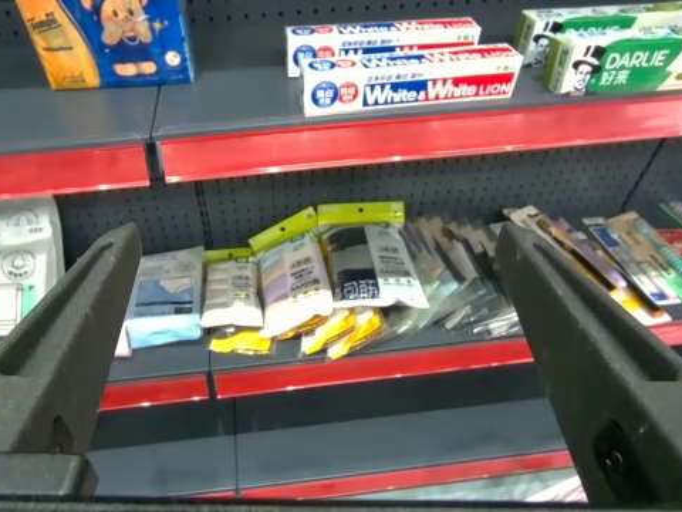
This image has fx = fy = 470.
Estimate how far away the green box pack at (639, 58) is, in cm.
44.0
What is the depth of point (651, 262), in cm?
84.6
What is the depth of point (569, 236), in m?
0.877
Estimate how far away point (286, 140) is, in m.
0.440
